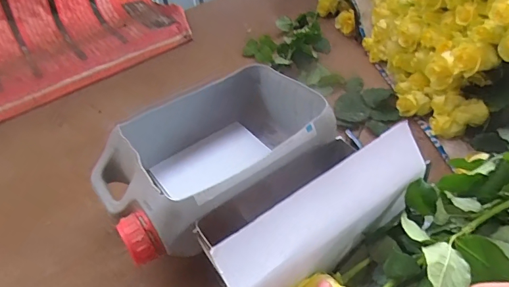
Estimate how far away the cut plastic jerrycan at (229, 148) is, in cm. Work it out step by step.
Edge pixels: (121, 233), (299, 81)
Physical size ≈ 31.2 cm
Apparent size = √((299 − 121)² + (233 − 81)²) = 234 px
Focal length ≈ 410 px
Distance = focal length × physical size ÷ apparent size = 410 × 31.2 ÷ 234 = 54.7 cm
